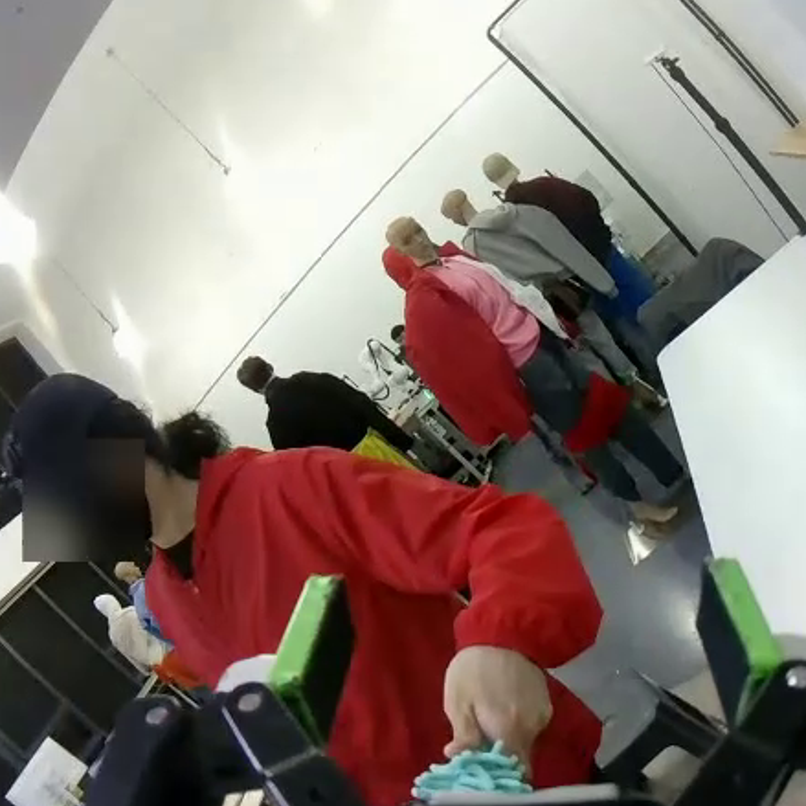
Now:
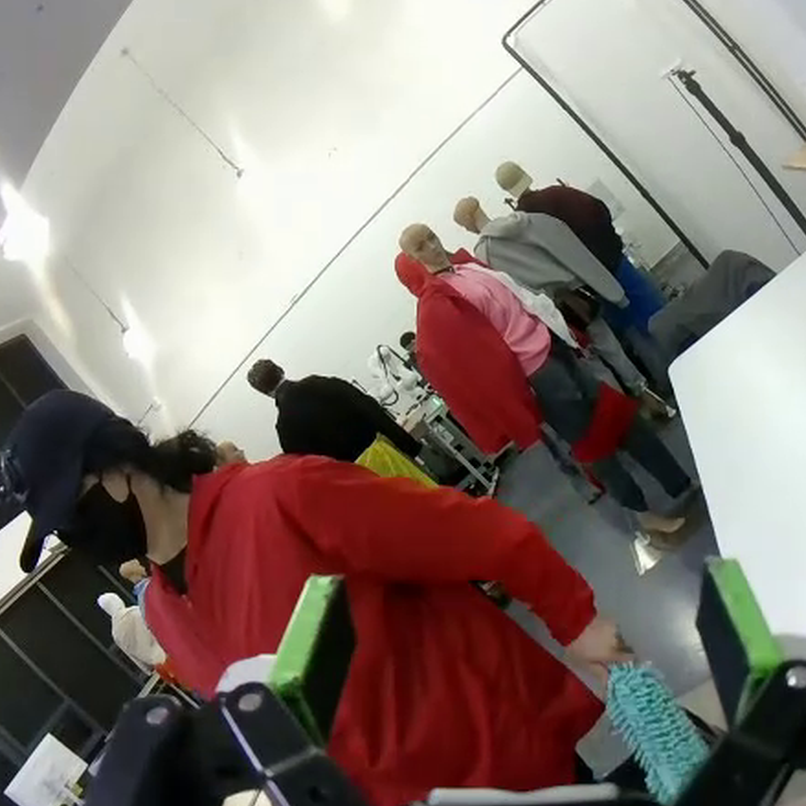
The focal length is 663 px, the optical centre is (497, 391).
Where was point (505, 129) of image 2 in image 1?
[492, 120]
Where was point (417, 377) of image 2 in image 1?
[408, 371]
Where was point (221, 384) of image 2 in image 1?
[212, 382]
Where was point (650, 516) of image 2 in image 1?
[643, 506]
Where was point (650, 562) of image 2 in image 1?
[645, 552]
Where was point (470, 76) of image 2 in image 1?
[456, 68]
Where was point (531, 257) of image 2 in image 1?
[520, 249]
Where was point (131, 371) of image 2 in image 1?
[121, 371]
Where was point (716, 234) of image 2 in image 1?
[704, 221]
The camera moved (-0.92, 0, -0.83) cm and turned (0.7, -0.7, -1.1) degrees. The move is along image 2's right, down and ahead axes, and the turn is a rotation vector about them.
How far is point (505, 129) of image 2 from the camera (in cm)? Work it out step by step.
Same point in image 1: (492, 120)
Lens distortion: too large to triangulate
Depth ≈ 455.3 cm
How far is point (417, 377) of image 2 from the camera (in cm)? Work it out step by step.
Same point in image 1: (408, 371)
Lens distortion: small
Without the rotation = (408, 371) rotated by (-0.7, 0.7, 1.1) degrees = (417, 378)
Disparity in y = 378 - 377 = 1 px, too small to triangulate
Depth ≈ 503.8 cm
